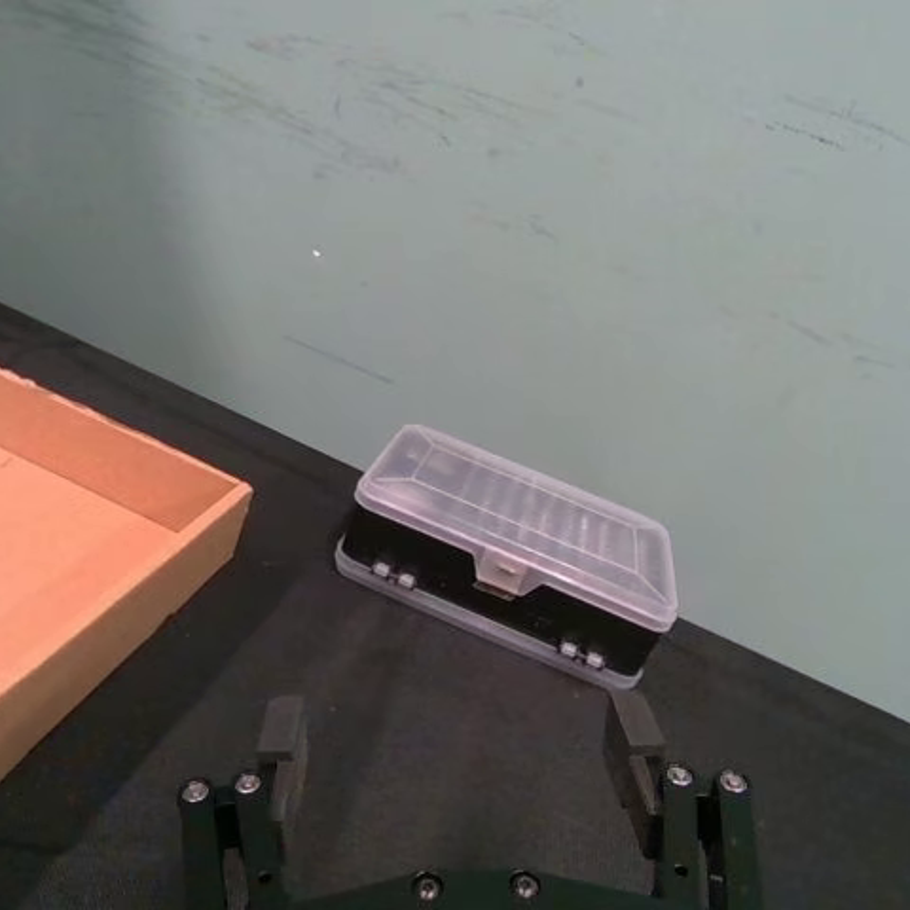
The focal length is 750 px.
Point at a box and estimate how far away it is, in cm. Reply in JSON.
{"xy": [535, 564], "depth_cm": 33.4}
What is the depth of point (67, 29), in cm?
71.5
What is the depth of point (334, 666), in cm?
30.9
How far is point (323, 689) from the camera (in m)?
0.297
